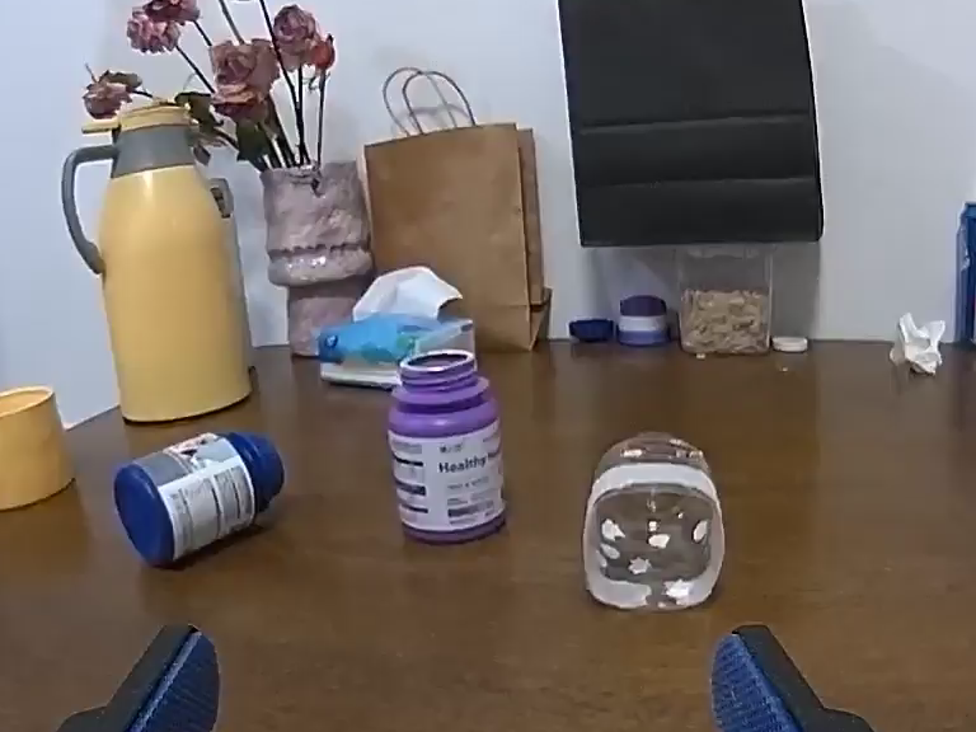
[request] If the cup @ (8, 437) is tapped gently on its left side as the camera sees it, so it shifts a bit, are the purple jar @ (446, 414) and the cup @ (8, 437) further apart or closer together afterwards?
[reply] closer together
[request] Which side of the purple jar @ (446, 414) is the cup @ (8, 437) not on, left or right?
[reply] right
